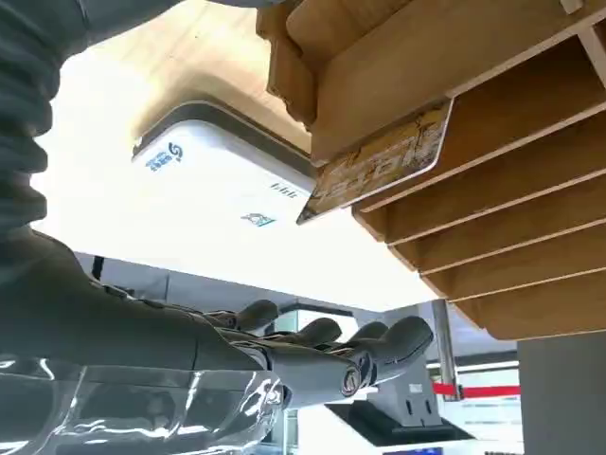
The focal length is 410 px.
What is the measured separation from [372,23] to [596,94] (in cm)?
8.9

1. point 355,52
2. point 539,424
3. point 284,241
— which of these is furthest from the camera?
point 284,241

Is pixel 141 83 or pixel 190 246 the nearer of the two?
pixel 141 83

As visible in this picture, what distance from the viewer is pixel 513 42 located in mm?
111

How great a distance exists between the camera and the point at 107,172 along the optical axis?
0.322 meters

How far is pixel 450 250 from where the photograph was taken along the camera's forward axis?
0.187 m

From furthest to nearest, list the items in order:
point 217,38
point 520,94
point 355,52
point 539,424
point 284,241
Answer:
point 284,241, point 539,424, point 217,38, point 355,52, point 520,94

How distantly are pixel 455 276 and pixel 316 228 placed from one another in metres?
0.227

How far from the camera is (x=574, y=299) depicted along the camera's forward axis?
0.605 feet

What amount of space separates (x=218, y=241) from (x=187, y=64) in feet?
0.830

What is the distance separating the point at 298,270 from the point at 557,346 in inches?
12.83

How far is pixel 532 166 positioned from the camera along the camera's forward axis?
14.6 cm

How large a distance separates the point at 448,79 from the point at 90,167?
0.279m

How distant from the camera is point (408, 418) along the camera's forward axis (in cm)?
138.7

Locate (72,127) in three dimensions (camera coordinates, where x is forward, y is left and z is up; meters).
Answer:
(0.271, 0.149, 0.065)

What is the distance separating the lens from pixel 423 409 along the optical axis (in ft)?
4.704

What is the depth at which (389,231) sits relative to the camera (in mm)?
187

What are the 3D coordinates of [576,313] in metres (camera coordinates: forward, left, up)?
(0.182, -0.127, -0.040)

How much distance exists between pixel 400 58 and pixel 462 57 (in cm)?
2.7

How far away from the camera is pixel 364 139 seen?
14.7cm

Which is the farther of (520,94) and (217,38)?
(217,38)

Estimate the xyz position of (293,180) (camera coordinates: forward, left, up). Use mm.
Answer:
(280, 6, 32)

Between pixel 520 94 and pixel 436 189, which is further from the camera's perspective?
pixel 436 189
